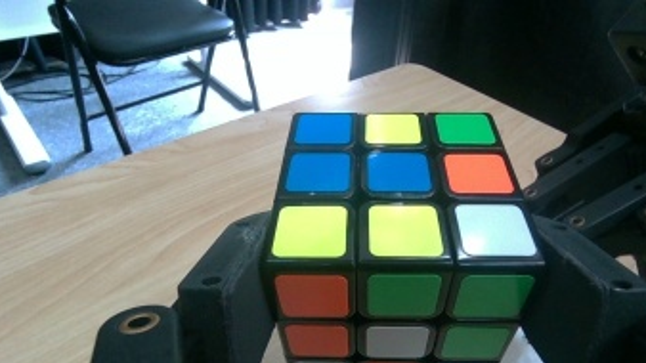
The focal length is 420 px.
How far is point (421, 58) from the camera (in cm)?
153.6
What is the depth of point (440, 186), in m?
0.086
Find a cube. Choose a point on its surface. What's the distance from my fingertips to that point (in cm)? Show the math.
Where the fingertips would meet: at (392, 257), depth ≈ 11.4 cm
Cube: at (402, 255), depth ≈ 7.3 cm
Forward = object depth - fingertip depth = 7.3 - 11.4 = -4.1 cm
Right of the fingertips ≈ -0.2 cm
Down from the fingertips ≈ -0.3 cm
Distance = √(forward² + right² + down²) = √((-4.1)² + (-0.2)² + (-0.3)²) = 4.1 cm
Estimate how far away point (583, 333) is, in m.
0.067
